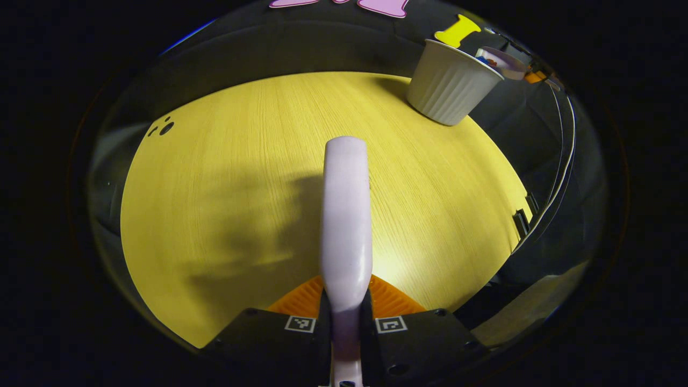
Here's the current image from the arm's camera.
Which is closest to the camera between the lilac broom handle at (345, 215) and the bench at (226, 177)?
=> the lilac broom handle
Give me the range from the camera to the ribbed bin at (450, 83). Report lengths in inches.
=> 7.8 inches
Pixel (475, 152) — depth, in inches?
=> 11.3 inches
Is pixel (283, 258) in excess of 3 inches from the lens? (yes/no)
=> yes
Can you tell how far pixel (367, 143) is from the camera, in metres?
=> 0.232 metres
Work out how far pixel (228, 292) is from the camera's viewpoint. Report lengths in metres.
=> 0.130 metres
